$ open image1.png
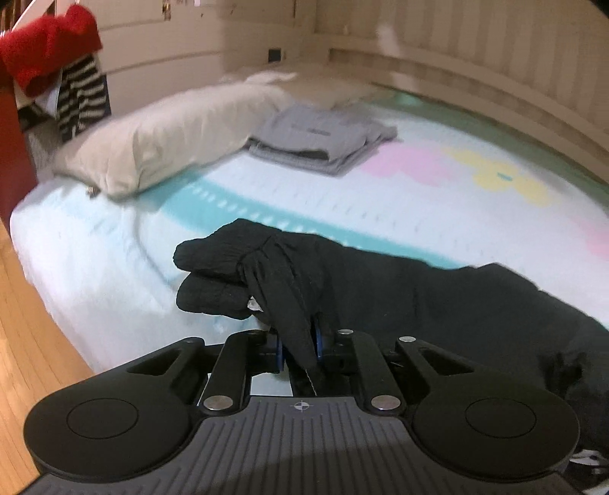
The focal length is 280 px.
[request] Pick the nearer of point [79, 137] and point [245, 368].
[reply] point [245, 368]
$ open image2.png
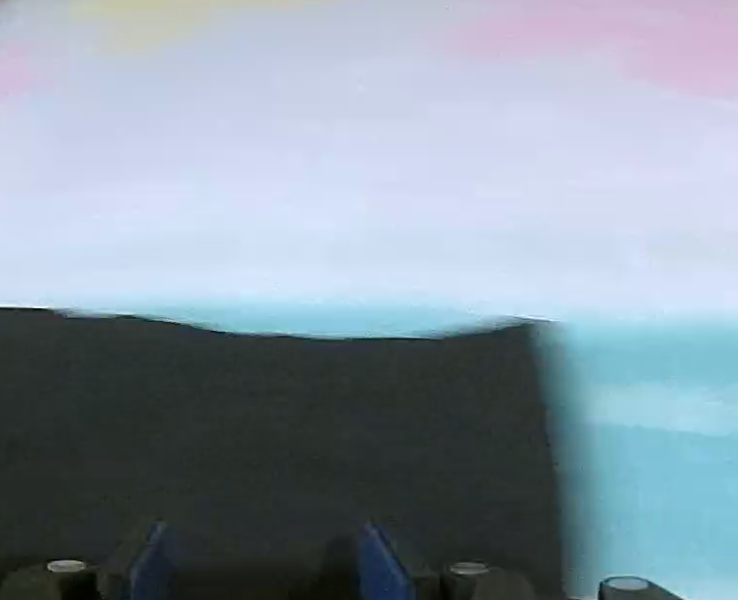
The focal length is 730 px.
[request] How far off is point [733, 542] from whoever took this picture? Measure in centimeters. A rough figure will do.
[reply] 19
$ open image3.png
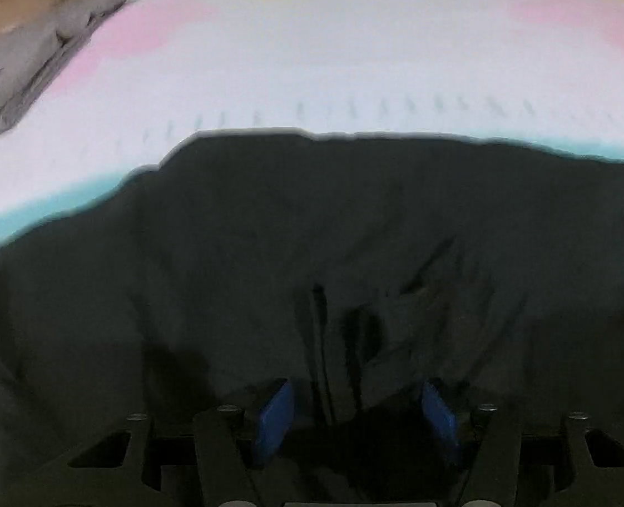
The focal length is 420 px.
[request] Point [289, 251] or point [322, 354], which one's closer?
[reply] point [322, 354]
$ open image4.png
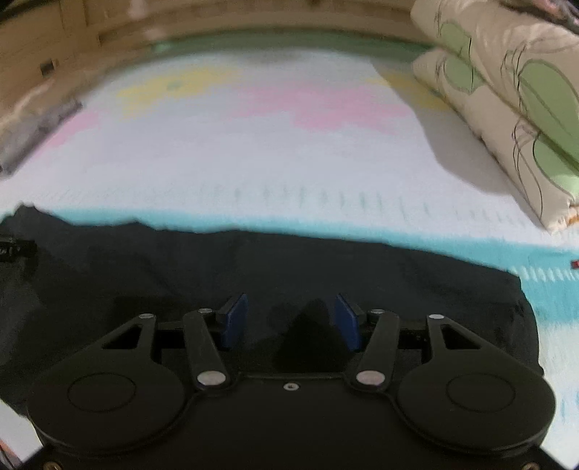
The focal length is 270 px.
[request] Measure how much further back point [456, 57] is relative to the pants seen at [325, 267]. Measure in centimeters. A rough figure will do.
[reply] 12
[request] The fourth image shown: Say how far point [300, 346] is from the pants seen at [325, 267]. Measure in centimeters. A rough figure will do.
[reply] 7
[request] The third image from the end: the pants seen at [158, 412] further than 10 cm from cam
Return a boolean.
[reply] True
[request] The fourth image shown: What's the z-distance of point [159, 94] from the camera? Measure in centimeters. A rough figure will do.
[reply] 49
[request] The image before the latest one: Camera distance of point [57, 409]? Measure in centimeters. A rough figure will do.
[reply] 15
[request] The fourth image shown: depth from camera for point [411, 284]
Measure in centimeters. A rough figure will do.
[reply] 20
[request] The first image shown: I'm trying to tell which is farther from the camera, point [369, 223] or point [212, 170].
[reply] point [212, 170]
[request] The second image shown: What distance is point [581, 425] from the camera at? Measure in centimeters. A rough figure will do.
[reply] 23
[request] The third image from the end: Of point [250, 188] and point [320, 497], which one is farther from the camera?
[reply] point [250, 188]
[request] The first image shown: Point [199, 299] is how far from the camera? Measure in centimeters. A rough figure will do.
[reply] 15
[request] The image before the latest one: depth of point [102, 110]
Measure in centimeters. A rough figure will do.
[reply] 31
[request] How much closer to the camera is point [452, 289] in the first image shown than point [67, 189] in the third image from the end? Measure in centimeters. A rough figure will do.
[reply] 16
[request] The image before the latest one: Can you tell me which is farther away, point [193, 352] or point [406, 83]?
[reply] point [406, 83]
